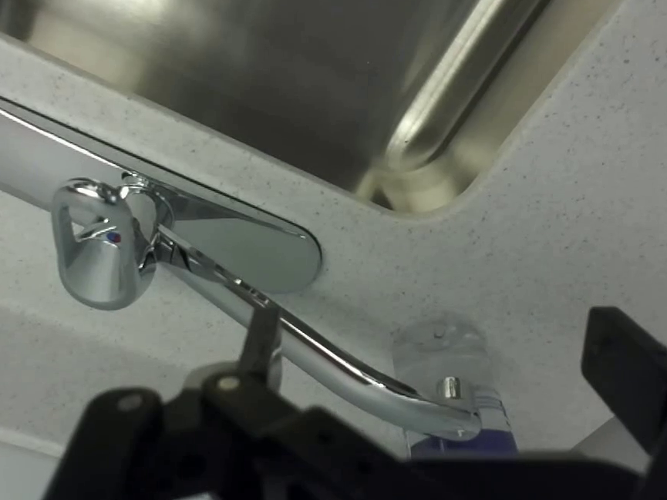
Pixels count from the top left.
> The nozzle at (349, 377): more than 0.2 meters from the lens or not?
yes
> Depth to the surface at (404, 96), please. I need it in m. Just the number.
0.49
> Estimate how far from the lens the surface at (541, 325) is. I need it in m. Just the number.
0.45
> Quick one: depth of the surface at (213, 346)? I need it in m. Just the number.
0.46
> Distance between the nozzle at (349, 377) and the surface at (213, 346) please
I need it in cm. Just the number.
20
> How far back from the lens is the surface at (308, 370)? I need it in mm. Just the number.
298
